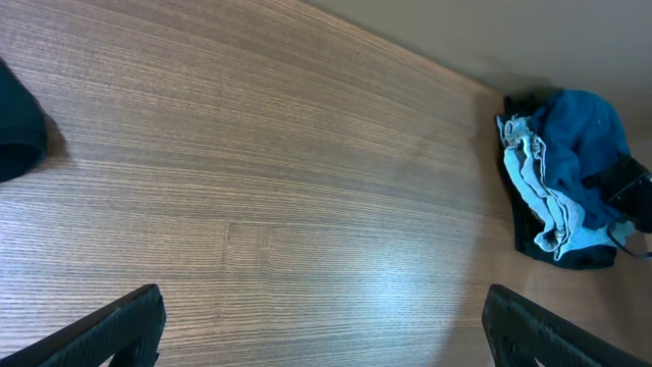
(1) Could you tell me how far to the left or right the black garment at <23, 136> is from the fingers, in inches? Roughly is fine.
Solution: 8 inches to the left, approximately.
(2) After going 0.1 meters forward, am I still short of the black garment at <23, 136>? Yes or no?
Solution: yes
